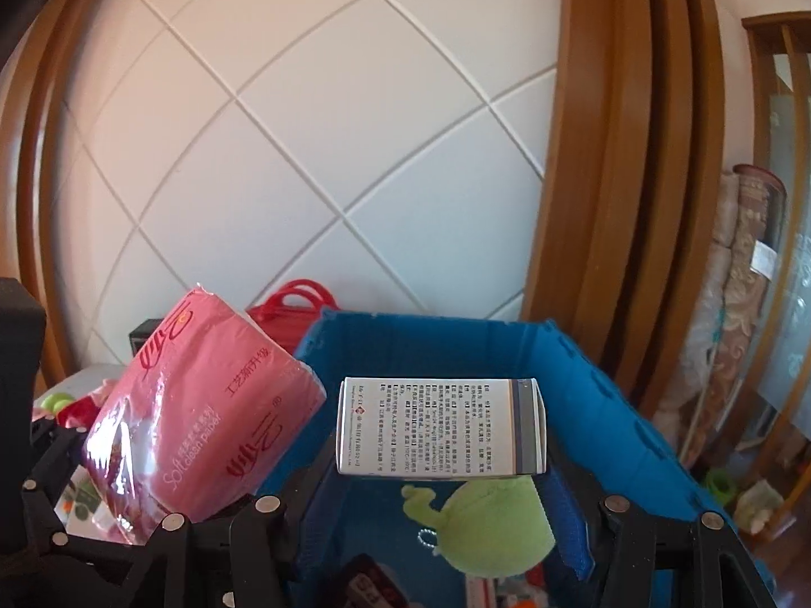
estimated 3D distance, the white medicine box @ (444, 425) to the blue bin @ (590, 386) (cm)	40.0
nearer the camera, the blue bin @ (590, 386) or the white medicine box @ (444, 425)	white medicine box
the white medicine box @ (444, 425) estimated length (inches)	2.4
